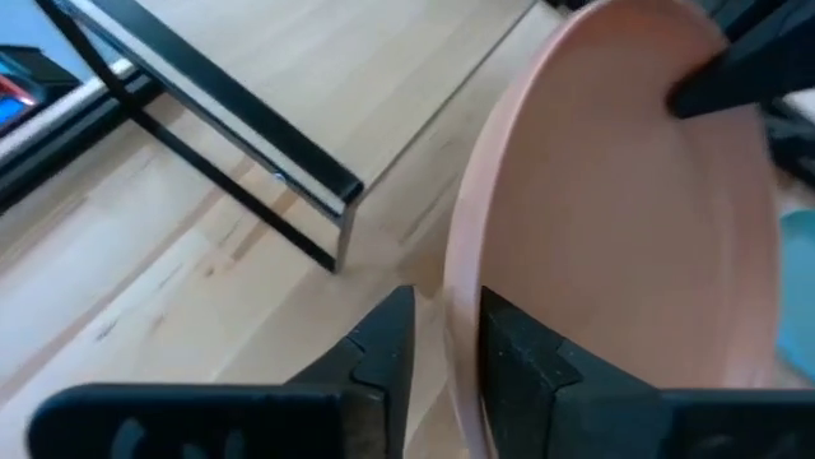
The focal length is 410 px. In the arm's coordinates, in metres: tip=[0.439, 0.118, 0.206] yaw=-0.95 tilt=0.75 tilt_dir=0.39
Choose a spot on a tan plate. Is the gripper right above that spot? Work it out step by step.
Tan plate: at (615, 230)
Going straight down, the gripper lands at: (448, 305)
Gap right in the image ≈ 0.076 m
Gap up in the image ≈ 0.038 m
Image right, in the arm's axes = (cos(yaw), sin(yaw)) = (cos(-0.95), sin(-0.95)) = (0.582, -0.813)
Image up, in the arm's axes = (-sin(yaw), cos(yaw)) = (0.813, 0.582)
Move = gap right · image right + gap up · image up = 0.076 · (0.582, -0.813) + 0.038 · (0.813, 0.582) = (0.075, -0.040) m
Target = tip + move = (0.439, 0.118) + (0.075, -0.040) = (0.514, 0.078) m
Distance to move = √(0.075² + (-0.040)²) = 0.085 m
Lined up (within 0.02 m)? 0.085 ≥ 0.02, so no
